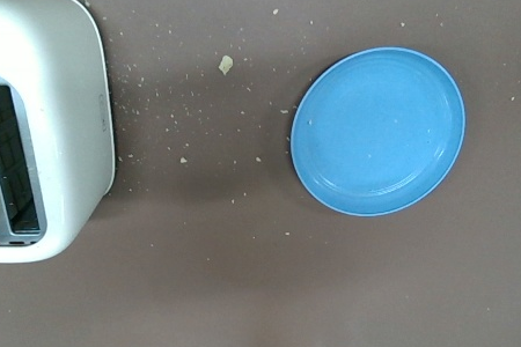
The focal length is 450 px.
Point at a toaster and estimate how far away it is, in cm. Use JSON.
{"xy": [14, 48], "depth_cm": 32.3}
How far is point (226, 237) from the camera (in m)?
0.580
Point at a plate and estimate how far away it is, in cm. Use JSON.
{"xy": [379, 124], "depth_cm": 51.7}
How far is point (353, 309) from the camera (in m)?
0.637
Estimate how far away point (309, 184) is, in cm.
53.2
